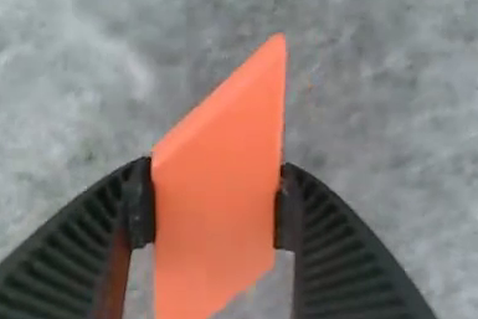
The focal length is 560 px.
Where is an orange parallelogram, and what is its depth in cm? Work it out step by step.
Location: (215, 165)
Endpoints: (155, 193), (273, 197)
Size in pixels = sqrt((273 - 155)^2 + (197 - 193)^2) = 118 px
Actual size: about 2.6 cm
Distance = focal length * actual size / size in pixels = 560 * 2.6 / 118 = 12.3 cm
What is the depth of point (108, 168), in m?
0.159
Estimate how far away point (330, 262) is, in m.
0.096
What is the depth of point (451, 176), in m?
0.165
